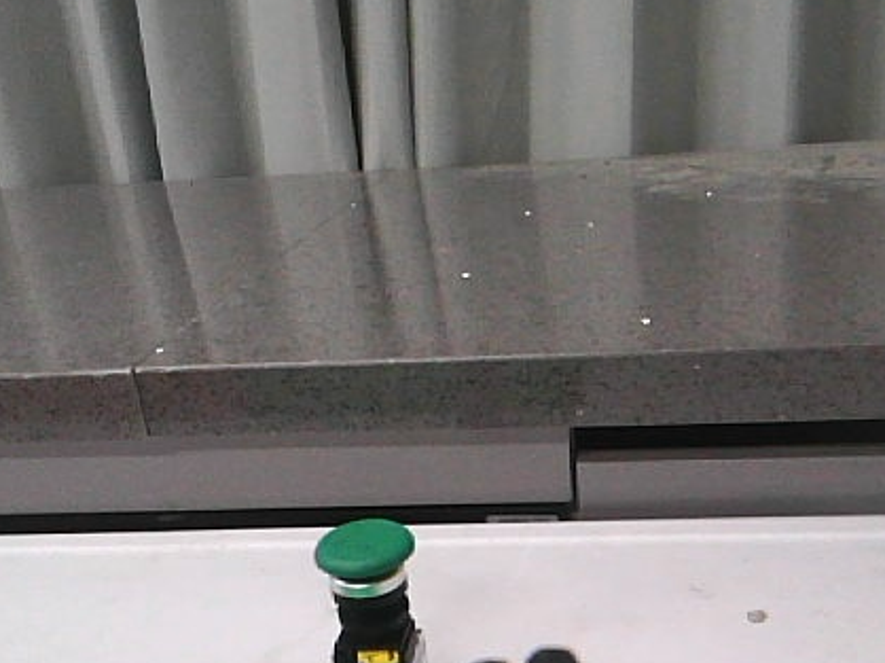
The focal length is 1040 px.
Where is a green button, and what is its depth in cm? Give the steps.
Pixel: (365, 549)
Edges: (316, 550), (411, 550)
Span in the image = 411 - 316 = 95 px
Real span ≈ 3.6 cm
Depth = focal length * real span / span in the image = 1040 * 3.6 / 95 = 39.4 cm
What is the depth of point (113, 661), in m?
0.477
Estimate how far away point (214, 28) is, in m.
0.981
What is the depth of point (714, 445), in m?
0.553
